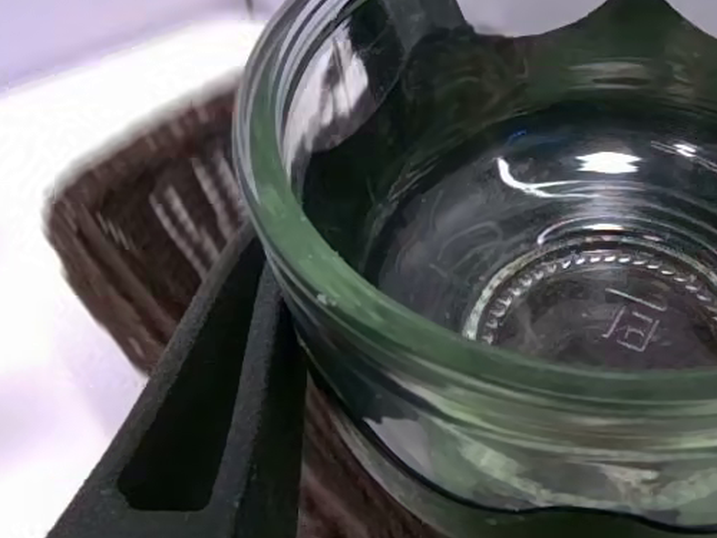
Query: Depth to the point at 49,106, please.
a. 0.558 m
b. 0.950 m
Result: a. 0.558 m
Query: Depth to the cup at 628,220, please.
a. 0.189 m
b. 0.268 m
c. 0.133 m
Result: c. 0.133 m
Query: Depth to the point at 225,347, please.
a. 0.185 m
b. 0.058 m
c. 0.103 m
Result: c. 0.103 m
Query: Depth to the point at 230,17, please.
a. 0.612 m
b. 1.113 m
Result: a. 0.612 m
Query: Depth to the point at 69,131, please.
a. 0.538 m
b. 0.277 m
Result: a. 0.538 m
